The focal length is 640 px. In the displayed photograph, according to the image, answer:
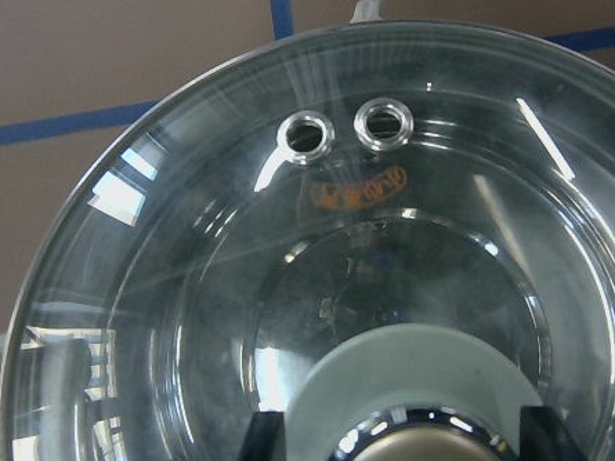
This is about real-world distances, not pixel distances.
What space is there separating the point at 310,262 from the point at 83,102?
160mm

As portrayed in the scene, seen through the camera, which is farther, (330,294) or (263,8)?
(263,8)

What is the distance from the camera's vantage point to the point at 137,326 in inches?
8.88

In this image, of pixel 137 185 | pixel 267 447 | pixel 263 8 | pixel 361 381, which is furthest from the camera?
pixel 263 8

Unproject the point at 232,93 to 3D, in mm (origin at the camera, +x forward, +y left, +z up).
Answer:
(204, 24, 44)

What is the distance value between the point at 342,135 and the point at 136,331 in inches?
3.90

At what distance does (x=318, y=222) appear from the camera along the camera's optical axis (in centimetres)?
25.0

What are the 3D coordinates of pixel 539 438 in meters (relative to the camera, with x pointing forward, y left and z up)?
(0.135, -0.050, -0.044)

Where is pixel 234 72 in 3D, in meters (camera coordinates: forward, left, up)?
(0.198, 0.023, 0.049)

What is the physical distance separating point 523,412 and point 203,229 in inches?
5.05

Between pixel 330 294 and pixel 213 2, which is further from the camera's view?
pixel 213 2

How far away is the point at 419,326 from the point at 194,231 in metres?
0.100

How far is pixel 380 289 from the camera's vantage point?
0.872 feet

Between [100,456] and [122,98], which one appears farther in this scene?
[122,98]

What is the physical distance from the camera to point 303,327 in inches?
10.43

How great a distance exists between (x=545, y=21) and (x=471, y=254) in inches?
5.41

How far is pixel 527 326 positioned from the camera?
0.848 ft

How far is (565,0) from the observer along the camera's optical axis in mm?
307

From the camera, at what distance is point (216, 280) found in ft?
0.809

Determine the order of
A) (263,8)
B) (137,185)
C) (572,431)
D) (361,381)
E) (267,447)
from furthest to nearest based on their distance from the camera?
(263,8) > (572,431) > (137,185) > (361,381) > (267,447)

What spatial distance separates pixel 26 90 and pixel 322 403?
25.9 centimetres

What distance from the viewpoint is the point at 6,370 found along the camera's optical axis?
0.194 metres

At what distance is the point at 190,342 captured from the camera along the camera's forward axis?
0.808ft
